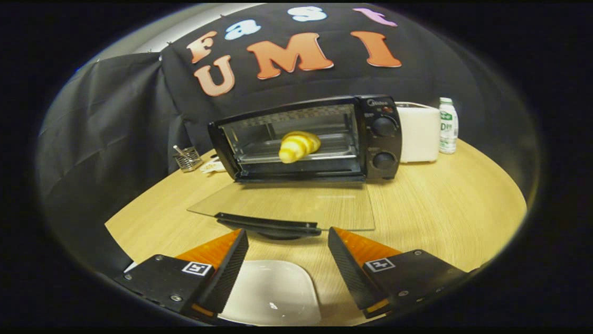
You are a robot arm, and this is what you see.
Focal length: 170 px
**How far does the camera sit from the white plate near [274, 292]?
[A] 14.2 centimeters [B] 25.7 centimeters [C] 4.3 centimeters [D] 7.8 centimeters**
[A]

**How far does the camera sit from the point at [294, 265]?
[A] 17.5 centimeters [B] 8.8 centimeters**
[A]

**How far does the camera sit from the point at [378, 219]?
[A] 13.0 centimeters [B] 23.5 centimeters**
[B]

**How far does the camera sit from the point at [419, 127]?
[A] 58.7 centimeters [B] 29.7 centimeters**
[B]

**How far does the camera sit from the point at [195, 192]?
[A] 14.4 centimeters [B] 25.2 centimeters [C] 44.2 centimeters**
[C]

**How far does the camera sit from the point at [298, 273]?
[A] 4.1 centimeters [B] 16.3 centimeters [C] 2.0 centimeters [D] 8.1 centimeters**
[B]

